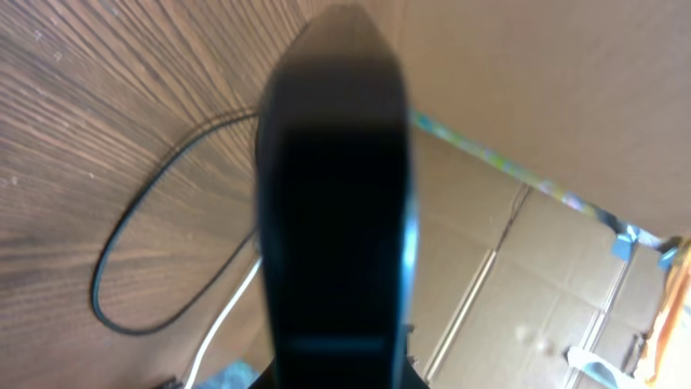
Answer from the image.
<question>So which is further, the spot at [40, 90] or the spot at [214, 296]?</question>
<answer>the spot at [214, 296]</answer>
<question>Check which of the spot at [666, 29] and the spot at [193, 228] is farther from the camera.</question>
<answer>the spot at [666, 29]</answer>
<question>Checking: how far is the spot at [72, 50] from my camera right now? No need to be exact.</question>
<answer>approx. 177 mm</answer>
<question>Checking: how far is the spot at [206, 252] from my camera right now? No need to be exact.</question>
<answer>approx. 424 mm</answer>
